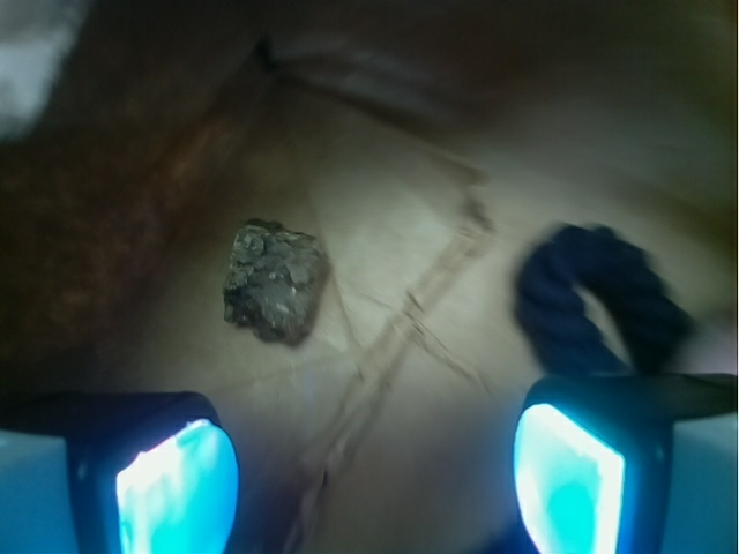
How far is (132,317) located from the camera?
5.16 inches

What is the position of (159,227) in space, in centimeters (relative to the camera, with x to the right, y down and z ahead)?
(-6.8, -2.0, 13.4)

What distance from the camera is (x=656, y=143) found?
0.111m

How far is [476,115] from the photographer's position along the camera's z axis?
0.127 metres

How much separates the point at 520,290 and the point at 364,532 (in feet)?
0.301

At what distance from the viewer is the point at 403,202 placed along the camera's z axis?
13.0 cm

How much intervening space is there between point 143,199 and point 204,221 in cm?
2.1

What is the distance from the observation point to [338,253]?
0.129 metres

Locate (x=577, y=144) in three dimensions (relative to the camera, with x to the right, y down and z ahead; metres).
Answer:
(0.075, -0.045, 0.121)

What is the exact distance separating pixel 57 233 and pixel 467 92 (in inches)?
5.44

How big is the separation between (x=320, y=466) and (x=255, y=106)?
0.420 feet

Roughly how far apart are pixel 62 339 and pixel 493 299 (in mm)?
147

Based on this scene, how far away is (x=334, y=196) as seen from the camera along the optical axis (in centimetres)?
13.2

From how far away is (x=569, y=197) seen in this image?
125 millimetres

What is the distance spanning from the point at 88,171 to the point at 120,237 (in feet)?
0.081

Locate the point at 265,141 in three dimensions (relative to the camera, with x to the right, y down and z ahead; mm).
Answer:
(-31, -51, 137)

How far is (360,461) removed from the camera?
0.394ft

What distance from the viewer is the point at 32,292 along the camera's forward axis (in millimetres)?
112
